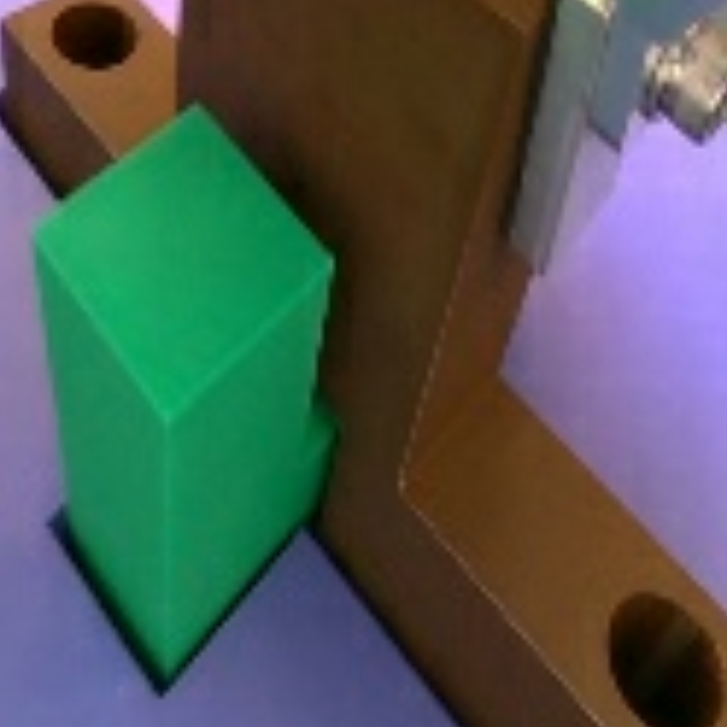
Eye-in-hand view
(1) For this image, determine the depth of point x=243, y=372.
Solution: Roughly 4.9 inches from the viewpoint.
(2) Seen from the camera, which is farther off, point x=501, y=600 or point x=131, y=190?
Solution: It's point x=501, y=600.
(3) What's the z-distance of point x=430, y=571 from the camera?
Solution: I'd say 6.6 inches.
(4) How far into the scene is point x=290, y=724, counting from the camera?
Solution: The camera is 6.5 inches from point x=290, y=724.
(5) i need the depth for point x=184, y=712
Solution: The depth is 6.4 inches.
